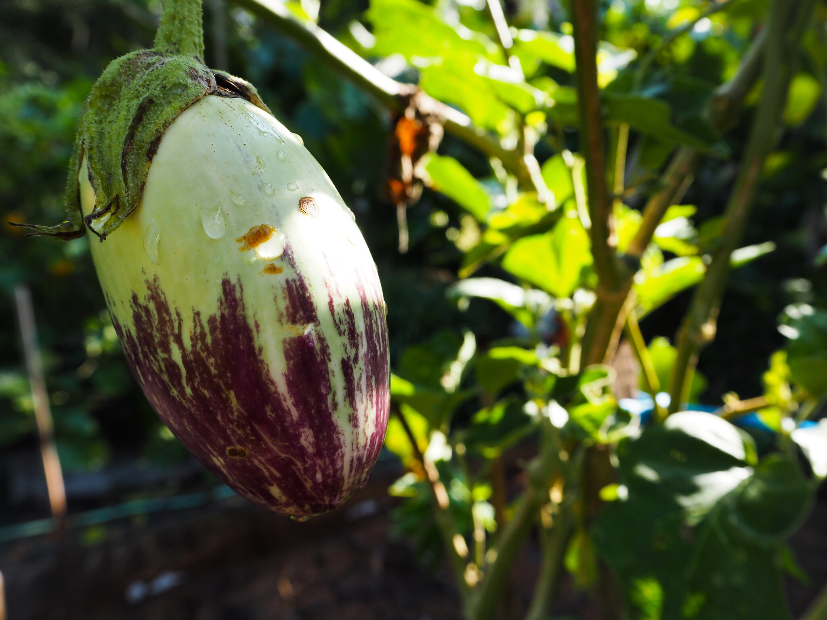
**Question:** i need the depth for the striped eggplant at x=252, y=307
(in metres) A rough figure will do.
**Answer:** roughly 0.18 metres

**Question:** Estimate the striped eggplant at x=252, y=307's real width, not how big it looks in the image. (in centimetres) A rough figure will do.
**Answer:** roughly 6 centimetres

